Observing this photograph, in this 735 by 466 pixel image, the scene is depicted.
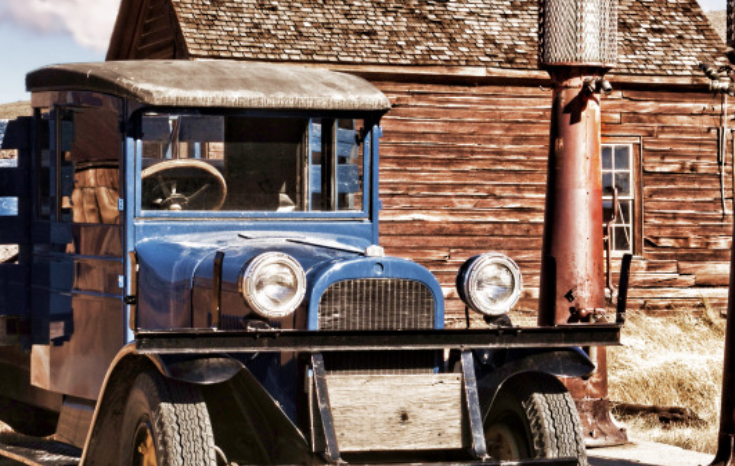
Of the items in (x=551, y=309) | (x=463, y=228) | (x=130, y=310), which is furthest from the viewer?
(x=463, y=228)

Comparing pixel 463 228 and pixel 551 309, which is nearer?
pixel 551 309

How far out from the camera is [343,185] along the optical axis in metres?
7.05

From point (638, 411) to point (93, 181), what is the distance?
17.6 ft

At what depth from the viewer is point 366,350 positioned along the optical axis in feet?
19.1

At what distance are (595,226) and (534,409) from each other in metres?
3.18

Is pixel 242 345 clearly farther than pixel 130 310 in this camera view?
No

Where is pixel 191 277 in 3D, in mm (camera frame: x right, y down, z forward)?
(-768, 193, 6234)

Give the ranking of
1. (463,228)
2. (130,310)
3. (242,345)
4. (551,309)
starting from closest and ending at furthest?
1. (242,345)
2. (130,310)
3. (551,309)
4. (463,228)

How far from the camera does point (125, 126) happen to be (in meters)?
6.62

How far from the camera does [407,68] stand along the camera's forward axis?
17.2m

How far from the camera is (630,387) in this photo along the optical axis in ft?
39.1

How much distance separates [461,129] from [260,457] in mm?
12147

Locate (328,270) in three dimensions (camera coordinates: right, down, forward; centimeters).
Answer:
(-16, 15, 580)

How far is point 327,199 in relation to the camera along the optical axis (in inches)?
276

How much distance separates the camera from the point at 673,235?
1892 cm

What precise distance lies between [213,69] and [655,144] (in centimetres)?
1263

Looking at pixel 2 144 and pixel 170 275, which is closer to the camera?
pixel 170 275

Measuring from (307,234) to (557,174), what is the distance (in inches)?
106

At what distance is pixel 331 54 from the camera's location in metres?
16.8

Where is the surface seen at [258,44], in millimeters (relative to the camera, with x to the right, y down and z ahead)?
(-1263, -2171, 16533)

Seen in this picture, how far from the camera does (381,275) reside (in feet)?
19.4

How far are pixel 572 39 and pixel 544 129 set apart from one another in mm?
9387
